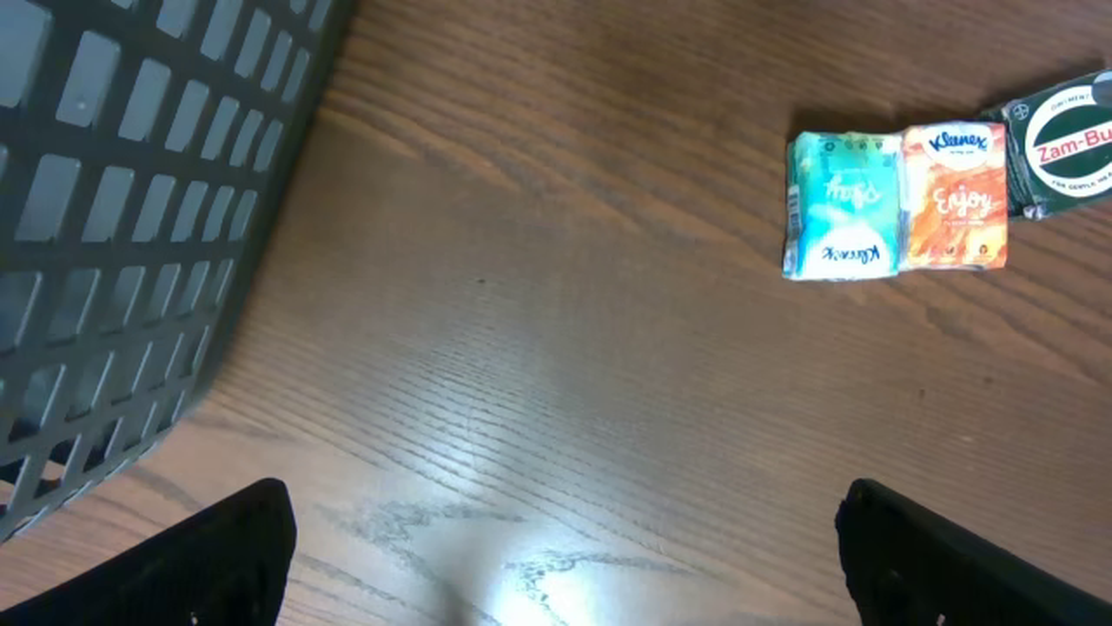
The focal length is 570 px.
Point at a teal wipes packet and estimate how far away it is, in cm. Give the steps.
Position in the image: (847, 218)
Opposite edges: (844, 134), (844, 279)
Apparent size = 279 - 134 = 145 px
Physical size ≈ 7.3 cm
Distance from the camera = focal length * physical size / apparent size = 570 * 7.3 / 145 = 28.7 cm
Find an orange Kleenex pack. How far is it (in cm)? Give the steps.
Position in the image: (956, 153)
Opposite edges: (953, 122), (953, 268)
Apparent size = 268 - 122 = 146 px
Physical size ≈ 7.3 cm
Distance from the camera = focal length * physical size / apparent size = 570 * 7.3 / 146 = 28.5 cm
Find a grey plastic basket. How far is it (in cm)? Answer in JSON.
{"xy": [160, 93], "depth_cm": 18.4}
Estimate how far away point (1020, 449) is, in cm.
32.3
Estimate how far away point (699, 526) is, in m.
0.334
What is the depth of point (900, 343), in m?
0.320
